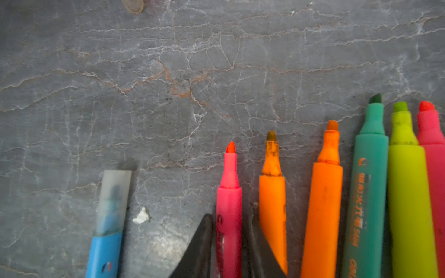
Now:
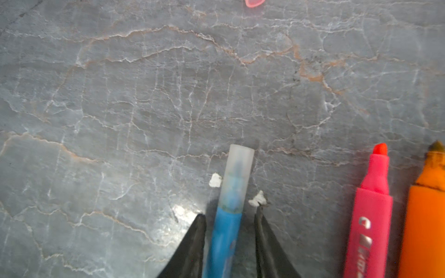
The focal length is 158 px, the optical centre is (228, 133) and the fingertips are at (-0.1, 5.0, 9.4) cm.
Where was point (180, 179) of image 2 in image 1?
[69, 213]
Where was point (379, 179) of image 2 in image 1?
[230, 175]
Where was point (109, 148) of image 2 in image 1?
[2, 196]
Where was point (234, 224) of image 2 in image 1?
[103, 247]
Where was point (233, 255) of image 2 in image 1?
[113, 277]
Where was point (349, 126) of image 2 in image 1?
[215, 132]
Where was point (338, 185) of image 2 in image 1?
[210, 187]
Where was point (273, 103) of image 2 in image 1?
[150, 123]
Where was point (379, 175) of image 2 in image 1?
[229, 171]
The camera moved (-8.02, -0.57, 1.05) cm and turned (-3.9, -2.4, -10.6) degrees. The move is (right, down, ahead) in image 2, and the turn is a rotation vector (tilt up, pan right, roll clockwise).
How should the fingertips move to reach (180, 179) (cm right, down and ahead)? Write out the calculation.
Same point in image 1: (69, 213)
Lens distortion: small
With the camera's turn undone = (69, 213) rotated by (3.9, 2.4, 10.6) degrees = (75, 169)
Parallax in x = 75 - 180 = -105 px
Pixels from centre = 75 - 228 = -153 px
Depth = (focal length * move right - pixels from centre * move ahead) / parallax = (158 * (-8.02) - (-153) * 1.05) / (-105) = (-1267.16 - (-160.65)) / (-105) = -1106.51 / (-105) = 10.5 cm
Right of the camera: about -3.2 cm
Down from the camera: about 2.9 cm
Offset = (right, down, depth) - fingertips = (-3.2, 2.9, 10.5) - (-0.1, 5.0, 9.4) = (-3.1, -2.1, 1.1) cm
Would closing now pinch that exact spot? no
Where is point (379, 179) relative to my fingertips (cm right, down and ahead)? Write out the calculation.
Same point in image 1: (230, 175)
Lens distortion: small
With the camera's turn undone = (230, 175) rotated by (3.9, 2.4, 10.6) degrees = (230, 164)
Parallax in x = 230 - 379 = -149 px
Pixels from centre = 230 - 228 = 2 px
Depth = (focal length * move right - pixels from centre * move ahead) / parallax = (158 * (-8.02) - 2 * 1.05) / (-149) = (-1267.16 - 2.1) / (-149) = -1269.26 / (-149) = 8.5 cm
Right of the camera: about 8.2 cm
Down from the camera: about 2.3 cm
Offset = (right, down, depth) - fingertips = (8.2, 2.3, 8.5) - (-0.1, 5.0, 9.4) = (8.3, -2.7, -0.9) cm
Would closing now pinch that exact spot? no
